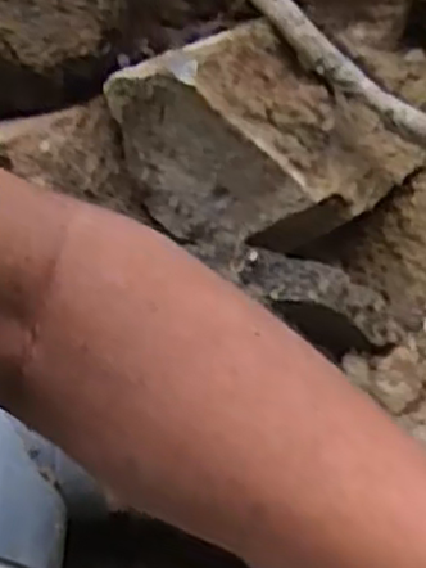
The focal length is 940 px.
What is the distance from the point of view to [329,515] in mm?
283

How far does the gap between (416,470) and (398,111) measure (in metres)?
0.354

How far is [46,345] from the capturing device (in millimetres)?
316

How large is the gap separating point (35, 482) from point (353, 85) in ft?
1.041

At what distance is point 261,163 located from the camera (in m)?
0.598

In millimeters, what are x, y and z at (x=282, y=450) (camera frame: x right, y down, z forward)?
(21, 51, 287)

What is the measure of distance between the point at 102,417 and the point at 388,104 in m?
0.362

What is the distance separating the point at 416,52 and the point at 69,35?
9.83 inches

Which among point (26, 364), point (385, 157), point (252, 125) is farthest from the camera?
point (385, 157)

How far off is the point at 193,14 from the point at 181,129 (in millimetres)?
177

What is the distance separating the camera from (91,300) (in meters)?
0.307

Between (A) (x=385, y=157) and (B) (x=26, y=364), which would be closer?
(B) (x=26, y=364)

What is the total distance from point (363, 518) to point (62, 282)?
122mm

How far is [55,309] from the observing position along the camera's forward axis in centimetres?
31.1

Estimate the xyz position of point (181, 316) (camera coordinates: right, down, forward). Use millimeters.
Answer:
(-10, 11, 305)

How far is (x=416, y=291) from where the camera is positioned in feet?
2.225

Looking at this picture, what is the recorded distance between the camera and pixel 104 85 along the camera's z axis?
0.634 metres

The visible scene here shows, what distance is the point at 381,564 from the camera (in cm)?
28.0

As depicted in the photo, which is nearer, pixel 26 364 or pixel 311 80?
pixel 26 364

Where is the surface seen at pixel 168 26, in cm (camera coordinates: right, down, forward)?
(-3.6, -20.1, 74.9)

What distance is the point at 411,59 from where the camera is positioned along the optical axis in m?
0.699

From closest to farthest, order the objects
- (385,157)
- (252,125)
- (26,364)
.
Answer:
1. (26,364)
2. (252,125)
3. (385,157)

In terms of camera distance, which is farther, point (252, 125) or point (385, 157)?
point (385, 157)
